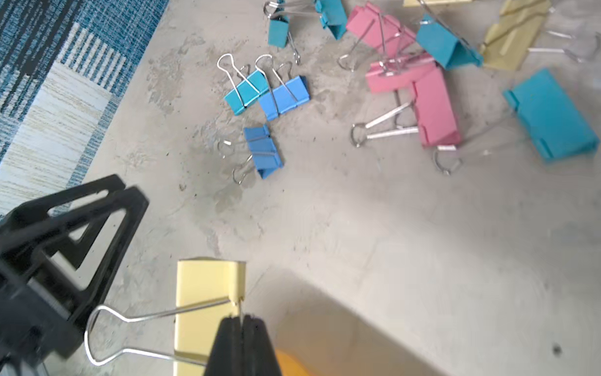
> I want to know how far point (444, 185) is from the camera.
26.1 cm
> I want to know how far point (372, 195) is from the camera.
28.2 cm
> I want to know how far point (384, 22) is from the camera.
27.7 cm
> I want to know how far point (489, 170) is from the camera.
25.1 cm
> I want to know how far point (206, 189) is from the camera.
37.0 cm
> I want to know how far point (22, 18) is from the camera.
42.1 cm
